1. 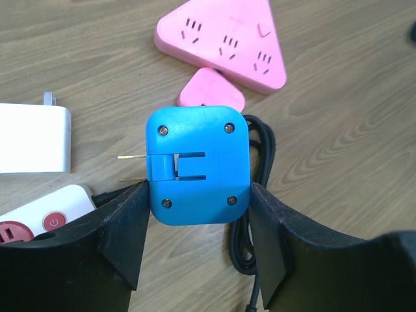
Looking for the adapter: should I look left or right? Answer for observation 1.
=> Left.
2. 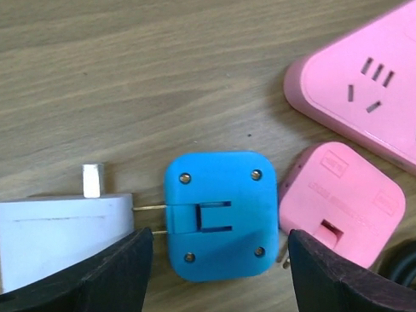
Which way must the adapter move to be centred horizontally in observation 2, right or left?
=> Left.
